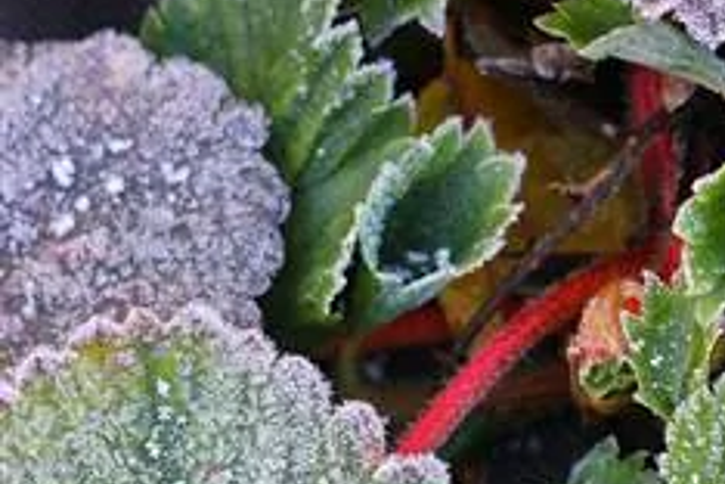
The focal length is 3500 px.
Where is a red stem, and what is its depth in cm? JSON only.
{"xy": [512, 349], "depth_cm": 40.8}
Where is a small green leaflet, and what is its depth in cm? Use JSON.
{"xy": [339, 144], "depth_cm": 41.4}
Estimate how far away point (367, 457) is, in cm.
37.5
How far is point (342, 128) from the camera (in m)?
0.414
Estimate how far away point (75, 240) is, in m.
0.399
